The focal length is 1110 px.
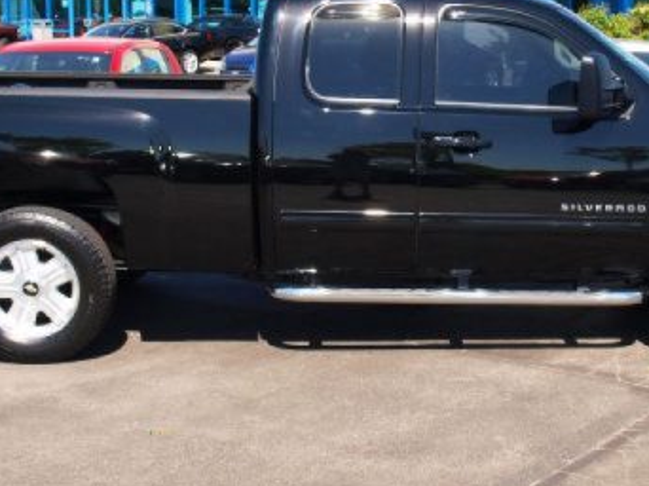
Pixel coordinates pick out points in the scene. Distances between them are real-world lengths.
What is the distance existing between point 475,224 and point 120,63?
677 centimetres

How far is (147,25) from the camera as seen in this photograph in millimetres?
28823

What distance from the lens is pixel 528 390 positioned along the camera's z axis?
18.2 ft

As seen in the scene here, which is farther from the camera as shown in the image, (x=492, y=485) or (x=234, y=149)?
(x=234, y=149)

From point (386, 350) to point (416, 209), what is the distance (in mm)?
912

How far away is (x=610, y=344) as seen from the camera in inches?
250

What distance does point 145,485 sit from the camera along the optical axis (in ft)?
14.9

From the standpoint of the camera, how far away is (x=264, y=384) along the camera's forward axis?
573 cm

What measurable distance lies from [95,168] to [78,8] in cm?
3674

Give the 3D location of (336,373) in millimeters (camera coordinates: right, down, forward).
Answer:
(67, 684, 5885)

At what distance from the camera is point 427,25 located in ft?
19.2

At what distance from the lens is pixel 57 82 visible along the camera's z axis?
7481 millimetres

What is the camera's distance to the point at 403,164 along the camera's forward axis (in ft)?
19.0

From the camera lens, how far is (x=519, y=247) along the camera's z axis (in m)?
5.85

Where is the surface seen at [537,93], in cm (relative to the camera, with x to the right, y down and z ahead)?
(113, -79, 583)

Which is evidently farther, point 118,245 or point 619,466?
point 118,245

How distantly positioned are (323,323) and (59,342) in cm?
163

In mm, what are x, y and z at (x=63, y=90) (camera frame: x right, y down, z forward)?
(-1426, -837, 6158)

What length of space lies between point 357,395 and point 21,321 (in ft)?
6.21

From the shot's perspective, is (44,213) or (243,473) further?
(44,213)

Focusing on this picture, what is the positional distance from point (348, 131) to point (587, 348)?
187 cm
